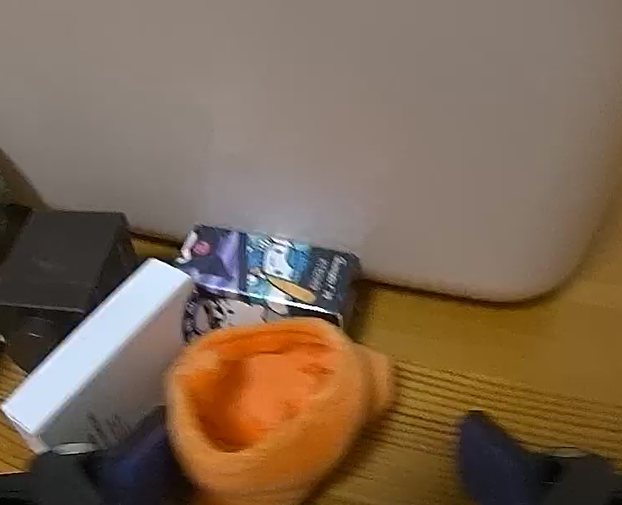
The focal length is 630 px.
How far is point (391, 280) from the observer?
0.19m

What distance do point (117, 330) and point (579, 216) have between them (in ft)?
0.43

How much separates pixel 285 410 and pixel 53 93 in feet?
0.37

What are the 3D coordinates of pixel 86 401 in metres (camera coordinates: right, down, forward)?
(-0.055, 0.036, 0.144)

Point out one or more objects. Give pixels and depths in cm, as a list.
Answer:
- bin (268, 66): 14.5 cm
- white box (99, 351): 15.0 cm
- small printed box (274, 271): 18.1 cm
- dark brown box (61, 267): 17.1 cm

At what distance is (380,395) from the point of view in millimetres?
164

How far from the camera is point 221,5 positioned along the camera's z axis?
0.445 ft

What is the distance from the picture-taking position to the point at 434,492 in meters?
0.16

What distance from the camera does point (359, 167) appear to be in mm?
162

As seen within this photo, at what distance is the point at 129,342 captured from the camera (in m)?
0.15

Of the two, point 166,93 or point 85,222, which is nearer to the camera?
point 166,93

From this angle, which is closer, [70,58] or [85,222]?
[70,58]

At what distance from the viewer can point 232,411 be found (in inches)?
5.75

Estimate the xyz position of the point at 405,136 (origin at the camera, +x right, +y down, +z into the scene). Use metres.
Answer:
(0.023, -0.028, 0.152)

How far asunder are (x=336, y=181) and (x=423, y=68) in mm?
43

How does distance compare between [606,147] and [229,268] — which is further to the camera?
[229,268]

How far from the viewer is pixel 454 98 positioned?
0.14 meters

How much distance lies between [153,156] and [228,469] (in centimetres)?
9.6
